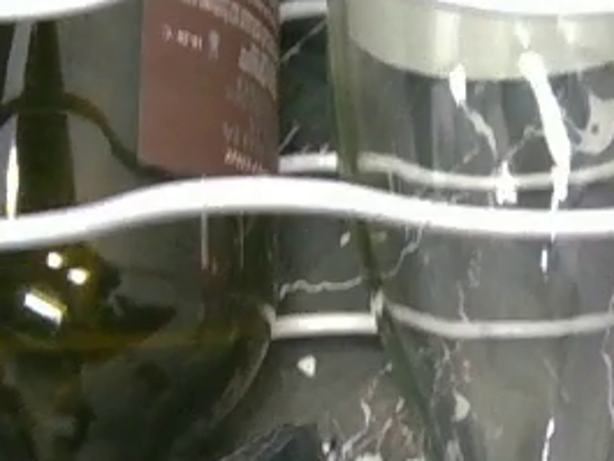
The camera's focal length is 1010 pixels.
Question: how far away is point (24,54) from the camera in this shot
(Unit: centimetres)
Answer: about 19.3 centimetres

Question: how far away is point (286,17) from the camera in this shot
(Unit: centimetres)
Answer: about 27.5 centimetres

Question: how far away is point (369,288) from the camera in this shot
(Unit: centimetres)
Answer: about 25.0 centimetres

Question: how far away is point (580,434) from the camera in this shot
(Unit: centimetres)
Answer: about 23.7 centimetres

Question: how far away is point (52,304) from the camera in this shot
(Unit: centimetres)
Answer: about 19.6 centimetres

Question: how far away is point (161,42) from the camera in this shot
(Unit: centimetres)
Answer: about 19.7 centimetres

